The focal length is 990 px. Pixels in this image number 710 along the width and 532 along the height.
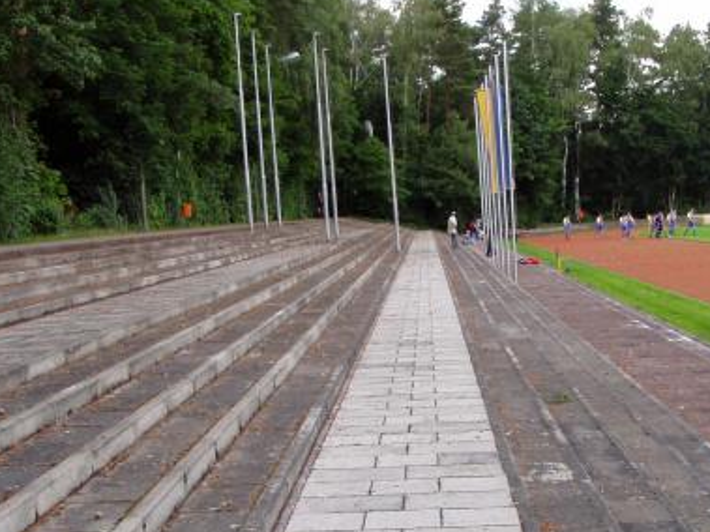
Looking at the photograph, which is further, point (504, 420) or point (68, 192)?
point (68, 192)

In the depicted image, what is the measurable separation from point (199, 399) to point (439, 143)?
6687cm

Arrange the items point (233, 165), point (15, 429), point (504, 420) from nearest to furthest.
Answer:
point (15, 429) → point (504, 420) → point (233, 165)

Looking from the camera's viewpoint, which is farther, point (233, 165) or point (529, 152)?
point (529, 152)

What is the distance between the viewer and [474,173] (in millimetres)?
71120

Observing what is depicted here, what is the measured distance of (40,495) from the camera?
4770 millimetres

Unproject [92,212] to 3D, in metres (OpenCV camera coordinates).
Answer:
(-8.39, -1.69, 32.59)

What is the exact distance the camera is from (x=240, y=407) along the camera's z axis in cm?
728

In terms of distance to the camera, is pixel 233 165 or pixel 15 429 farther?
pixel 233 165

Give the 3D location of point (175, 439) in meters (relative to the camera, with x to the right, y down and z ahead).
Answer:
(-1.13, 1.10, 6.31)

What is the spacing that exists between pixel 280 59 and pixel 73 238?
28817 mm

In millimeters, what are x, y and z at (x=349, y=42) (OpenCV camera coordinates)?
(-360, -16232, 73076)

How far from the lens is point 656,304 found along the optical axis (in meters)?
20.3

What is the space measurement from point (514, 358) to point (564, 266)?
20.4 metres

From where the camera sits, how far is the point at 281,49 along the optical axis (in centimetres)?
5698

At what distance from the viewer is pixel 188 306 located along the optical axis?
38.8 ft

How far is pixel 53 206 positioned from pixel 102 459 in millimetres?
22747

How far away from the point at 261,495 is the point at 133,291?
9049 mm

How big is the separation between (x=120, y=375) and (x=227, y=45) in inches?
1476

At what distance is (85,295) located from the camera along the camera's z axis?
12451mm

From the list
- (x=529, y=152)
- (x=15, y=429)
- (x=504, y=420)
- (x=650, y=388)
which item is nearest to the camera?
(x=15, y=429)

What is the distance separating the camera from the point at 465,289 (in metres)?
20.9

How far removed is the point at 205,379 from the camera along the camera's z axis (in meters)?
8.13
